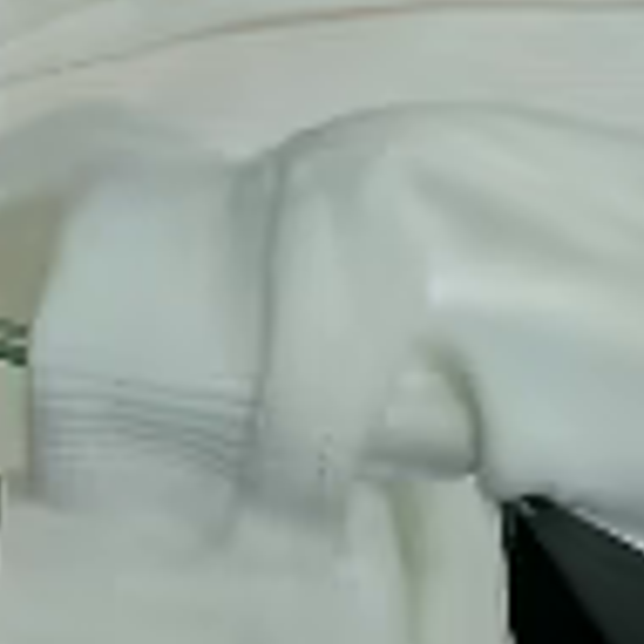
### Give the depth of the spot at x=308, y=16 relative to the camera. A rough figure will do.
40 centimeters.

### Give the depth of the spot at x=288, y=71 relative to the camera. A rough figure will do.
40 centimeters.

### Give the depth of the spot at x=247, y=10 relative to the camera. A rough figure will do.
40 centimeters.

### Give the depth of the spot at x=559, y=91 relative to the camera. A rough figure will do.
38 centimeters.

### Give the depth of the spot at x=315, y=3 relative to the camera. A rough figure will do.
40 centimeters.

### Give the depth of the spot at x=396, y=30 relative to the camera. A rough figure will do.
39 centimeters.

